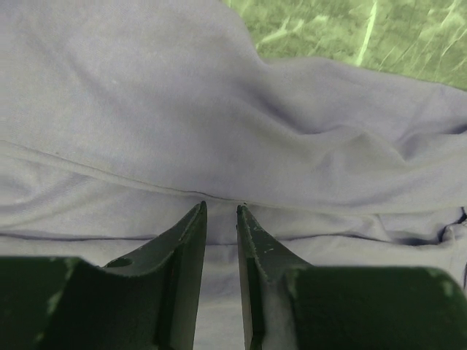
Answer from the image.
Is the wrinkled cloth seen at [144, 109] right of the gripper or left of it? Left
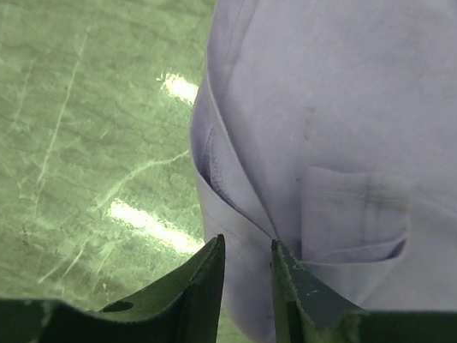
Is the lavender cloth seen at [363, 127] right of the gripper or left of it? Right
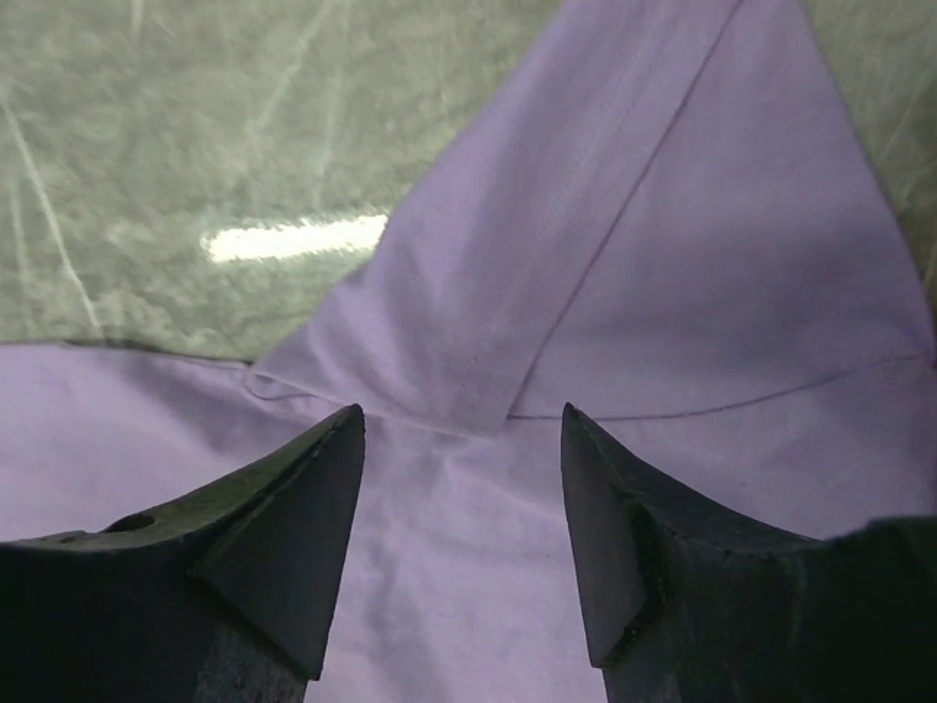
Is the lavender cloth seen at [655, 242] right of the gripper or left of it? Right
